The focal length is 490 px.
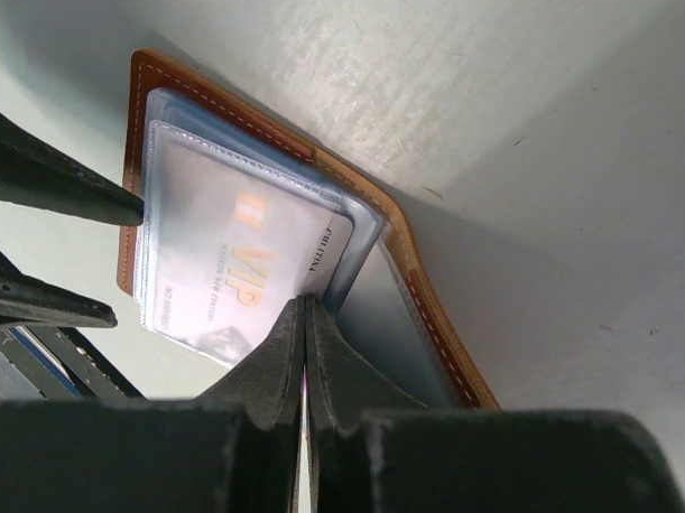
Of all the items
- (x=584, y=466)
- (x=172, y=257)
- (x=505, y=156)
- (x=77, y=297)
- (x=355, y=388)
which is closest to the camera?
(x=584, y=466)

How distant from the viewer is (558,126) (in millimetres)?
93

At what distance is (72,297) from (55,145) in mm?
83

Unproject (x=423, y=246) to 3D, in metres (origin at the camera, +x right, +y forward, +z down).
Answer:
(0.020, 0.123, -0.002)

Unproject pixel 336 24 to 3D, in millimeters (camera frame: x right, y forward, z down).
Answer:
(-1, 102, -49)

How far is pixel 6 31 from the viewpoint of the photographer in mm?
153

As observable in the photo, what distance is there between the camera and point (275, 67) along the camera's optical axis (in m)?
0.114

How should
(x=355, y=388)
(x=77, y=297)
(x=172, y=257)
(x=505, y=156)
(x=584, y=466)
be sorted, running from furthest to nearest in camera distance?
(x=172, y=257) → (x=77, y=297) → (x=505, y=156) → (x=355, y=388) → (x=584, y=466)

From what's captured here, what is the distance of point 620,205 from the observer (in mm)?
96

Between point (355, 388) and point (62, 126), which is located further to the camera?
point (62, 126)

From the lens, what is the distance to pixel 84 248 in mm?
208

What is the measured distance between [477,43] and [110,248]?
166 millimetres

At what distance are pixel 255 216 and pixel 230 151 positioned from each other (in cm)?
1.9

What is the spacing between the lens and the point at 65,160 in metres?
0.127

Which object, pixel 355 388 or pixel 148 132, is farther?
pixel 148 132

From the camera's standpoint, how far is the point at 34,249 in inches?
9.24

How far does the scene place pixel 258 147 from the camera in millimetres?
123

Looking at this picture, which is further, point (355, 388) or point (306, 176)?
point (306, 176)

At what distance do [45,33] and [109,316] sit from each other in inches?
3.66

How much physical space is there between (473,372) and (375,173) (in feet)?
0.208

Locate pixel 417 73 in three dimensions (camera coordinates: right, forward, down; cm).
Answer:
(1.5, 10.0, -3.8)

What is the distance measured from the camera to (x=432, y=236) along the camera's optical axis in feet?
0.394
